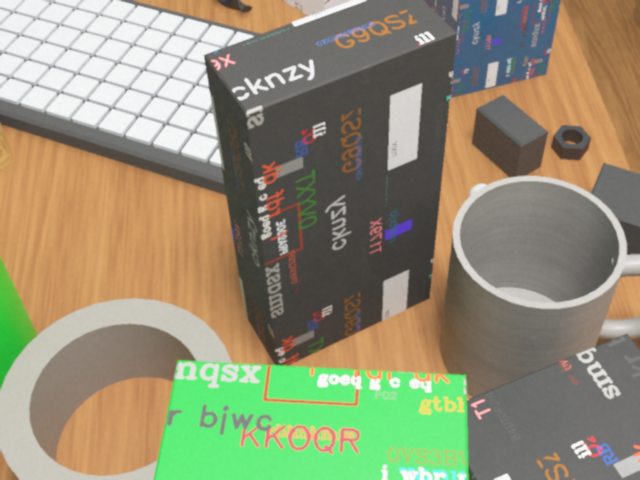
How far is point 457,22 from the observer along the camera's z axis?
1.816 feet

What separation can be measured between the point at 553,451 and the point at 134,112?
343 mm

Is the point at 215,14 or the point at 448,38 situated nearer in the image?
the point at 448,38

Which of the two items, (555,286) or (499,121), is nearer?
(555,286)

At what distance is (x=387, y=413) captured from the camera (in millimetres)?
271

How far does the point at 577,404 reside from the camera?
35.4cm

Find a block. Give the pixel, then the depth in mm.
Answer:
(509, 137), 533 mm

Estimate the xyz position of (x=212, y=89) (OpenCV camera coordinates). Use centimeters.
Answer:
(-4.2, -5.9, 36.9)

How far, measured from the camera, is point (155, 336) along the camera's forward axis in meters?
0.443

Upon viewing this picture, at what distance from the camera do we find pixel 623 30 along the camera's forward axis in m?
2.074

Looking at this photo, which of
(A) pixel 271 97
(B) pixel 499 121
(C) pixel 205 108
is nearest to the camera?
(A) pixel 271 97

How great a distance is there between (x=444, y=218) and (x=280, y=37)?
20.3 centimetres

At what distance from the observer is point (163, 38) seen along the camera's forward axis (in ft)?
2.030

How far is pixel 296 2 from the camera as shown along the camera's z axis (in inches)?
25.83

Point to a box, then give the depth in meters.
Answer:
(333,167), 0.384 meters

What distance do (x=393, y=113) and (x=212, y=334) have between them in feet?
0.441

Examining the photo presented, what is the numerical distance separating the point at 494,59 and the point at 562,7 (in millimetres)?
105

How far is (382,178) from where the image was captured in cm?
40.6

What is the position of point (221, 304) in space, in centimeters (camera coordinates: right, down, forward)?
(-5.3, 3.4, 50.3)
